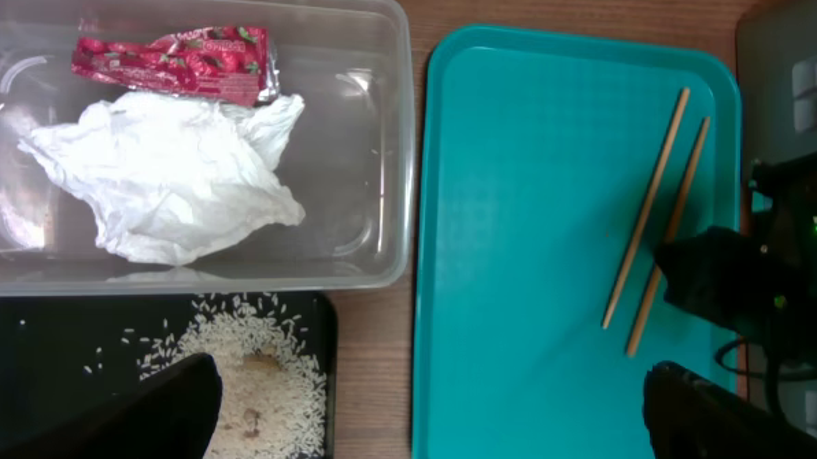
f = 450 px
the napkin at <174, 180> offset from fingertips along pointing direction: 23 centimeters.
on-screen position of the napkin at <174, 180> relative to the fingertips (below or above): Above.
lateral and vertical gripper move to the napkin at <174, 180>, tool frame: 19 centimeters to the left, then 4 centimeters down.
